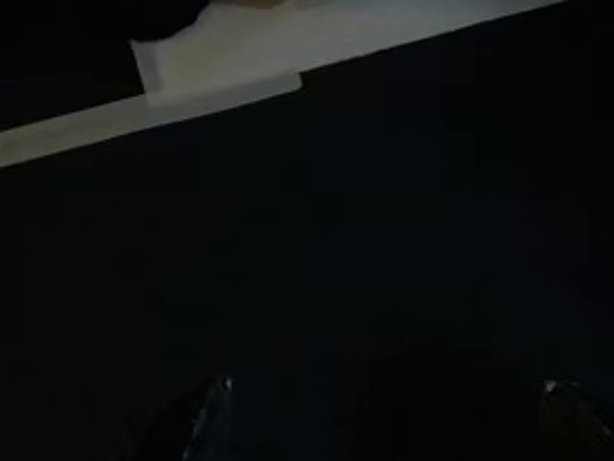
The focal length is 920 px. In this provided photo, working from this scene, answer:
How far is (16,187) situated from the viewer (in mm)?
819

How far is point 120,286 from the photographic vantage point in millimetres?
790

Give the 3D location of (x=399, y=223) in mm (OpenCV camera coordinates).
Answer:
(79, -5, 794)

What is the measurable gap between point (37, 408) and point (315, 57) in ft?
1.280

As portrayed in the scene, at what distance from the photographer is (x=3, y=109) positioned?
33.14 inches

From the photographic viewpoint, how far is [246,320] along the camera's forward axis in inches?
30.57

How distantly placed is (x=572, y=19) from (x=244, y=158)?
0.321m

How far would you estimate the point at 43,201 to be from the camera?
81.5 centimetres

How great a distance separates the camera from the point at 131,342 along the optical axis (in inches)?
30.54

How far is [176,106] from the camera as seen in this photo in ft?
2.733

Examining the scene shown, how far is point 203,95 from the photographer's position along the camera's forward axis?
2.738ft

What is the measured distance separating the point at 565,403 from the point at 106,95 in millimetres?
779

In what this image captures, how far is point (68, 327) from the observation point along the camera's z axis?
782mm

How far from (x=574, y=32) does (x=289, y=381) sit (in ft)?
1.319

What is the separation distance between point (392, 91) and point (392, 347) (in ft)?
0.751

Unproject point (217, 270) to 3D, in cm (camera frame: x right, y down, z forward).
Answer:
(-7.7, 3.5, 79.0)

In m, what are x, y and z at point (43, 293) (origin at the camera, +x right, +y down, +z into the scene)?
(-0.226, 0.054, 0.792)

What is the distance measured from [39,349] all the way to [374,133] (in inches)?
13.51
